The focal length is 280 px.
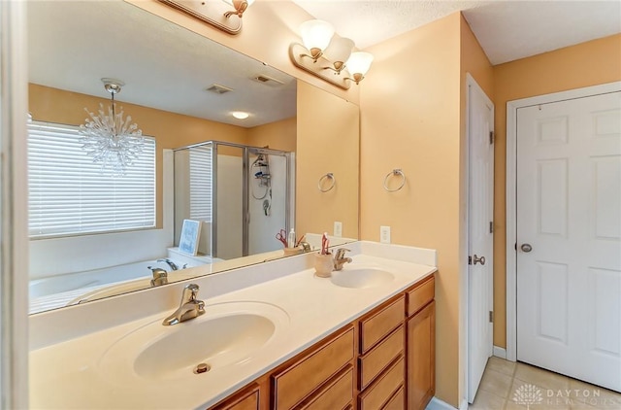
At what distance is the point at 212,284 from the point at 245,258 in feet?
0.76

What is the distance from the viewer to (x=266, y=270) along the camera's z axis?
1430 millimetres

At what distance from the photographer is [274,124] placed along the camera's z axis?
62.4 inches

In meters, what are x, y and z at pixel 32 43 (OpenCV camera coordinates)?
(-0.81, -0.47, 0.82)

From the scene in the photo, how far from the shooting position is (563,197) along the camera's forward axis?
205 cm

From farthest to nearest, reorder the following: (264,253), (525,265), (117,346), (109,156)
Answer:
(525,265) → (264,253) → (109,156) → (117,346)

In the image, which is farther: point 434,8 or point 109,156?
point 434,8

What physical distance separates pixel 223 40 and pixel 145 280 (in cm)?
107

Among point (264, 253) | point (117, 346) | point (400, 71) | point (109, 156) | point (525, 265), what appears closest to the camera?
point (117, 346)

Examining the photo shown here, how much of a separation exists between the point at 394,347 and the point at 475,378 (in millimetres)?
1017

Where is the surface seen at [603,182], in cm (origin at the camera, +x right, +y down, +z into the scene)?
(198, -15, 190)

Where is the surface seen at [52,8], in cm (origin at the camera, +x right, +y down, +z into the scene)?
(-78, -60, 85)

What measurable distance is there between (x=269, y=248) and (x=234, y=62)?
3.10 feet

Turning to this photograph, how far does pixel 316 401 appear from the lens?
896 millimetres

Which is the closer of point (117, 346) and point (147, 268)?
point (117, 346)

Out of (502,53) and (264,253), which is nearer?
(264,253)

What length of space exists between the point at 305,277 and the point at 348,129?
1.11m

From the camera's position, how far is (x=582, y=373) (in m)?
1.99

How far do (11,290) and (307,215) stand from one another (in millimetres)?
1435

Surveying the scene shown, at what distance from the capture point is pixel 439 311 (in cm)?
172

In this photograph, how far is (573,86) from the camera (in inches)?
78.7

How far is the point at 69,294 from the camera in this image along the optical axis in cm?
89

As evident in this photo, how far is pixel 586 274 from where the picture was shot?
6.48ft
